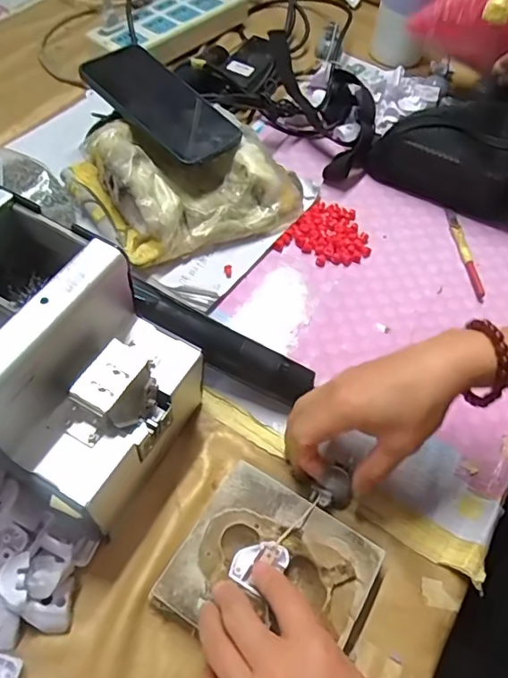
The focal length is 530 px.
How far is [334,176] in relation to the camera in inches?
23.89

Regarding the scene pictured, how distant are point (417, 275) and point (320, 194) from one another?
14.4 centimetres

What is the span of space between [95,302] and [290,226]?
0.807 feet

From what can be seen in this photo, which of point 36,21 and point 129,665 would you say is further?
point 36,21

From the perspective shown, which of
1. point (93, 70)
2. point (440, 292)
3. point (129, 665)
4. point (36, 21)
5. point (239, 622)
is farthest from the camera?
point (36, 21)

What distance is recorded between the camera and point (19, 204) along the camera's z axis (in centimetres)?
33.8

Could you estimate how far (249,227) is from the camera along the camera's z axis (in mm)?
520

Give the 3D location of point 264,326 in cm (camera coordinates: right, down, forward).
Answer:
(0.9, -1.1, 47.4)

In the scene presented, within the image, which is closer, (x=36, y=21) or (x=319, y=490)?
(x=319, y=490)

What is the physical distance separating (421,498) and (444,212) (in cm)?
32.7

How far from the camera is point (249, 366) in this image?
0.411 meters

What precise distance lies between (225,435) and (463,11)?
1.897 ft

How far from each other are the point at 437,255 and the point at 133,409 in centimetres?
36.2

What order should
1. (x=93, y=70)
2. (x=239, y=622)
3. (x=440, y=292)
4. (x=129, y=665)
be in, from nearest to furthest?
(x=239, y=622) < (x=129, y=665) < (x=440, y=292) < (x=93, y=70)

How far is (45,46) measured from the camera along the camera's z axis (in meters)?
0.756

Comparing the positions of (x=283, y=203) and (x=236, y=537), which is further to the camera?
(x=283, y=203)

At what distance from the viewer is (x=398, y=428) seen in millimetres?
323

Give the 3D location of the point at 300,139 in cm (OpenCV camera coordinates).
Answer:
(5.7, -24.2, 64.0)

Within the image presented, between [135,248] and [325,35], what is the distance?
0.474m

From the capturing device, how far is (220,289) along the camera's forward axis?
48.9cm

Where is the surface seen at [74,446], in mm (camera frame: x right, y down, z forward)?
(-108, 65, 317)

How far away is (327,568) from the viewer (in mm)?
336

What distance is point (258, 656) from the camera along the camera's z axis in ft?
0.858
